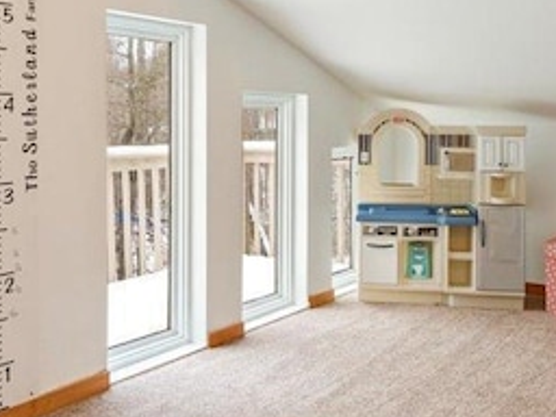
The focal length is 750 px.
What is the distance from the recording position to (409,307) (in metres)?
4.10

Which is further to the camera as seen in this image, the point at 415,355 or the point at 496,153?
the point at 496,153

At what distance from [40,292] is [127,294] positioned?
854 mm

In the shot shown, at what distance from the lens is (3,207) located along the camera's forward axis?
92.8 inches

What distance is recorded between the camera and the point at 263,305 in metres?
3.94

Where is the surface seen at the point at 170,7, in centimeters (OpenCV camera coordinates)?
(-44, -82, 295)

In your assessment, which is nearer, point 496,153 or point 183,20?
point 183,20

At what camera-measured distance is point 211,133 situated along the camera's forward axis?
322 centimetres

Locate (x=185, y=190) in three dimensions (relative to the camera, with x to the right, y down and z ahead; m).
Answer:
(-0.41, -0.09, 3.27)

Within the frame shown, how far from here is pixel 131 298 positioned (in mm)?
3367

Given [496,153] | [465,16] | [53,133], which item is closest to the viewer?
[53,133]

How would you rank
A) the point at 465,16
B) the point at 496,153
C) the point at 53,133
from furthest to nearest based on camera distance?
the point at 496,153, the point at 465,16, the point at 53,133

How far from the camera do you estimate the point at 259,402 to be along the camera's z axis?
2700 millimetres

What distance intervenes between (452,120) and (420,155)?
48cm

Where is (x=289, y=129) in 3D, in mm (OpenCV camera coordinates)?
(55, -425, 3957)

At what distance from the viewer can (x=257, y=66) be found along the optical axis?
3489 mm

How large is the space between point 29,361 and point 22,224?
0.46 m

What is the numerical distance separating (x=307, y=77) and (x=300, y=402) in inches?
70.5

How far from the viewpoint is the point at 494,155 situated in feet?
13.1

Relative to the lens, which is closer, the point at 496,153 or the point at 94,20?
the point at 94,20

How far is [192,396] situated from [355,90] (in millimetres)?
2239

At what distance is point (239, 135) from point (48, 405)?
1.43m

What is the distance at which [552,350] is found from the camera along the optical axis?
3.38 meters
